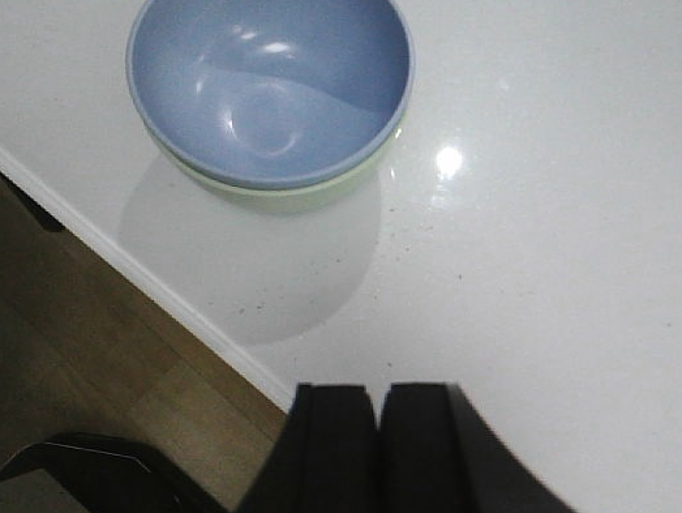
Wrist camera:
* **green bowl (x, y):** (295, 196)
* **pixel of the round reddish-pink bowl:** Not visible
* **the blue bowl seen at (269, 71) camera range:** 14.3 inches
